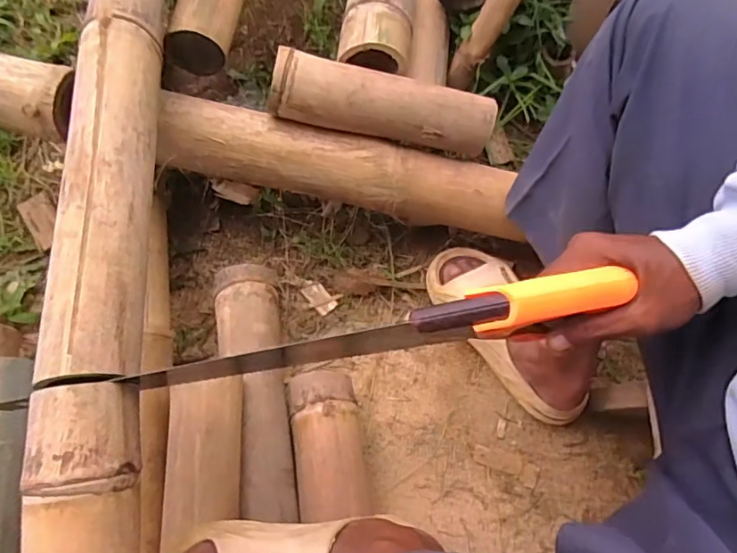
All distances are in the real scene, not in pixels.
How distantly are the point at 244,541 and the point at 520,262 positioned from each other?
509mm

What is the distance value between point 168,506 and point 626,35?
58.3cm

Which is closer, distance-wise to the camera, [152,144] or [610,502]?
[152,144]

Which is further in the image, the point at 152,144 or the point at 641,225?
the point at 152,144

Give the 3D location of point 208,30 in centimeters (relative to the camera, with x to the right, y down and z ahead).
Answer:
(-18.4, -28.4, 61.0)

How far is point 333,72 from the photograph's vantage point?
0.596 metres

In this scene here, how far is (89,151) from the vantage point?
467mm

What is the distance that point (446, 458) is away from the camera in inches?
25.78

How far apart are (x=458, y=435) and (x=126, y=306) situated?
0.430 metres

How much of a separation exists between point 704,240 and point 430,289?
1.300ft

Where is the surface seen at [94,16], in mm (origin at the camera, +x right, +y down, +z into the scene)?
(-277, -263, 534)

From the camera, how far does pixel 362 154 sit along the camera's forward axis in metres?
0.640

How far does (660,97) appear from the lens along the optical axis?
0.415 meters

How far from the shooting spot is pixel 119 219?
45.4 centimetres

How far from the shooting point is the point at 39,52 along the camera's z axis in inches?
31.35

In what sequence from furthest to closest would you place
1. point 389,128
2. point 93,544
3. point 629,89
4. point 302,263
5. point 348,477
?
point 302,263
point 389,128
point 348,477
point 629,89
point 93,544

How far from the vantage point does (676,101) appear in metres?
0.413

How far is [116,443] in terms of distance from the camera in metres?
0.392

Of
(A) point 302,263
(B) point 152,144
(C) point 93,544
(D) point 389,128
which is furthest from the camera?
(A) point 302,263

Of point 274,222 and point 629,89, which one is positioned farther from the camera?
point 274,222

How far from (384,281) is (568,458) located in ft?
1.060

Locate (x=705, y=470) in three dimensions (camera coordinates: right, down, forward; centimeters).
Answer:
(23.8, 13.7, 37.3)

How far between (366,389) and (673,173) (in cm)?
42.9
